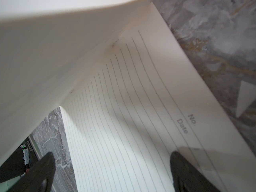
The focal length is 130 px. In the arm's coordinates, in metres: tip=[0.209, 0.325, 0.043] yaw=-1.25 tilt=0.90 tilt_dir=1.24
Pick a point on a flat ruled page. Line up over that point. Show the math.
Flat ruled page: at (127, 120)
Spot straight below the gripper: (141, 146)
Gap right in the image ≈ -0.016 m
Gap up in the image ≈ 0.019 m
Image right, in the arm's axes = (cos(yaw), sin(yaw)) = (cos(-1.25), sin(-1.25)) = (0.315, -0.949)
Image up, in the arm's axes = (-sin(yaw), cos(yaw)) = (0.949, 0.315)
Move = gap right × image right + gap up × image up = -0.016 × (0.315, -0.949) + 0.019 × (0.949, 0.315) = (0.013, 0.021) m
Target = tip + move = (0.209, 0.325) + (0.013, 0.021) = (0.222, 0.346) m
Distance to move = √(0.013² + 0.021²) = 0.025 m
Already lined up (within 0.02 m)? 0.025 ≥ 0.02, so no
